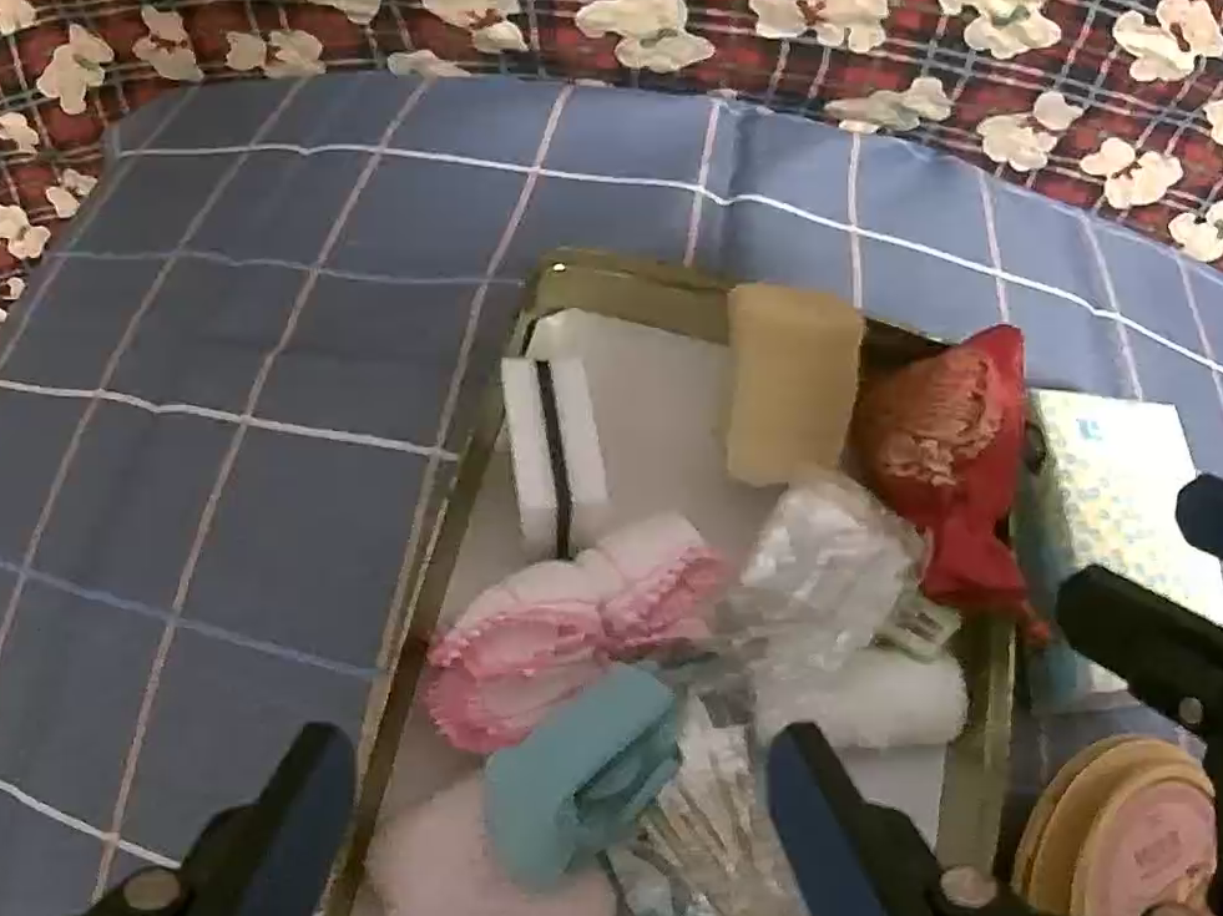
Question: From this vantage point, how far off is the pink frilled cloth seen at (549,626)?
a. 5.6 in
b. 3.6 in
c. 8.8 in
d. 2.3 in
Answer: c

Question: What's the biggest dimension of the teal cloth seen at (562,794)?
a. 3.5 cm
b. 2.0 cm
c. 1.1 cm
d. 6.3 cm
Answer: d

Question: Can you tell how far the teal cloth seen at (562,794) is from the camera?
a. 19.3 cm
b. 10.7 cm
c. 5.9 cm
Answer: a

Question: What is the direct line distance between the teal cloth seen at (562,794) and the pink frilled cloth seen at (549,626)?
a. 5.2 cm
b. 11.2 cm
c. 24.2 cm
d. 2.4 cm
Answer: a

